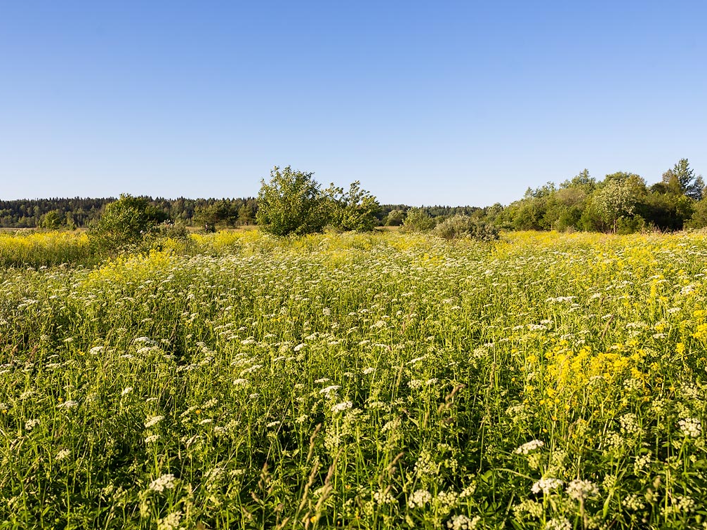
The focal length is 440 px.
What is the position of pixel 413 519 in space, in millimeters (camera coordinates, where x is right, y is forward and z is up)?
(357, 2582, -1552)

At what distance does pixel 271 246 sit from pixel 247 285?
43.7ft

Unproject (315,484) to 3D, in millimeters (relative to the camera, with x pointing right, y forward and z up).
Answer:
(-289, 3153, -1645)

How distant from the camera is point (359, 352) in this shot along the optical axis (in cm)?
521

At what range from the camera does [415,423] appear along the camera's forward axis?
12.0ft

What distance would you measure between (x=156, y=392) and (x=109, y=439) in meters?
0.98

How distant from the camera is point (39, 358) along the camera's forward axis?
5.96 metres

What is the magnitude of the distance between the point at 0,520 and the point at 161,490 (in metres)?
1.24

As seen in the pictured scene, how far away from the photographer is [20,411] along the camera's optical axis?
3.96m

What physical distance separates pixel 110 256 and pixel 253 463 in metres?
17.8

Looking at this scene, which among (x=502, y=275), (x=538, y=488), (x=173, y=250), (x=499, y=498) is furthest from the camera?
(x=173, y=250)

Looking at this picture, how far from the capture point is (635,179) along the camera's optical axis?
69.3 meters

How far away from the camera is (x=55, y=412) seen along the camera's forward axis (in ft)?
13.3

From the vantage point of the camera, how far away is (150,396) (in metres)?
4.41

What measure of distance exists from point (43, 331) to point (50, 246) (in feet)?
51.2

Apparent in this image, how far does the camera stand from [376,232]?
3617 centimetres

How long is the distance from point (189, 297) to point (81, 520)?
5.68 meters

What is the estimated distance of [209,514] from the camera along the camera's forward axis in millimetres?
2680

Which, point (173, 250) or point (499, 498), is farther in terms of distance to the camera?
point (173, 250)

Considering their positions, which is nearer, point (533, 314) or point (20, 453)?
point (20, 453)

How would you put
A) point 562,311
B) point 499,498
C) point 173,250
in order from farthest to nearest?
point 173,250, point 562,311, point 499,498

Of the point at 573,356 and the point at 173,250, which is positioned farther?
the point at 173,250

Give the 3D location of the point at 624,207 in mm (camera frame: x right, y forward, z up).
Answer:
(30082, 51260, 6153)
